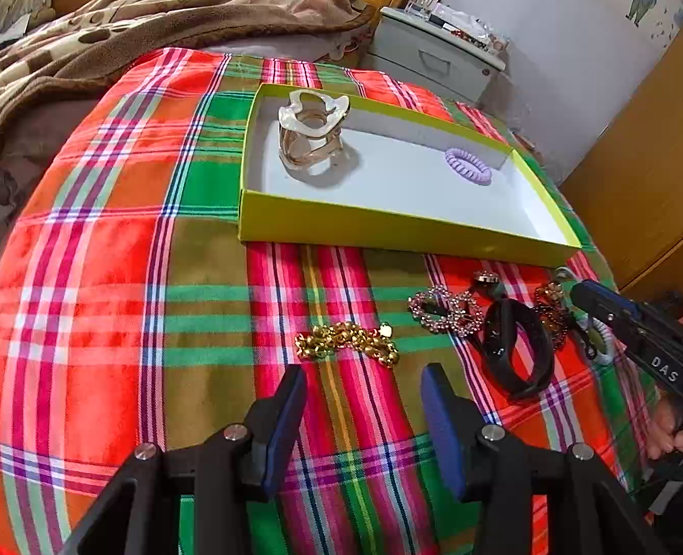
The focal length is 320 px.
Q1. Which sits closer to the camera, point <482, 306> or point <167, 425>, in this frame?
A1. point <167, 425>

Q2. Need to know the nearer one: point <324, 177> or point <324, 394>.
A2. point <324, 394>

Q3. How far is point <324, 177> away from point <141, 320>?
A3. roughly 0.148m

